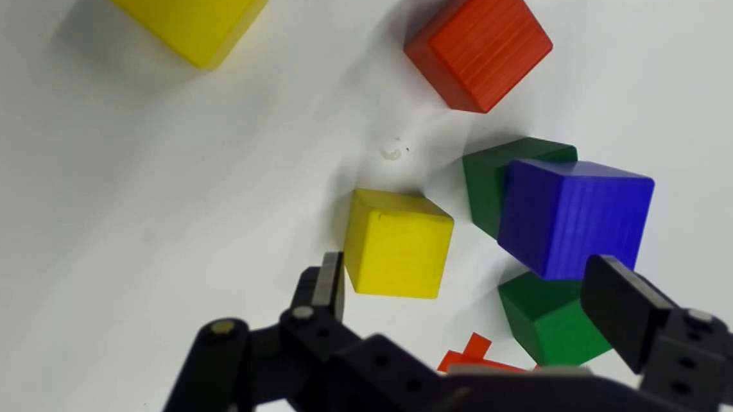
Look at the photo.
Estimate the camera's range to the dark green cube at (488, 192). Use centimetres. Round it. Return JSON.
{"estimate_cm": 26}
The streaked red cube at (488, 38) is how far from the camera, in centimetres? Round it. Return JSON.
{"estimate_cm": 22}
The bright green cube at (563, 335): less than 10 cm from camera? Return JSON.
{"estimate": false}
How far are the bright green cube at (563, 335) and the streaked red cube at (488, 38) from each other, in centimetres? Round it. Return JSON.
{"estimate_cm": 19}
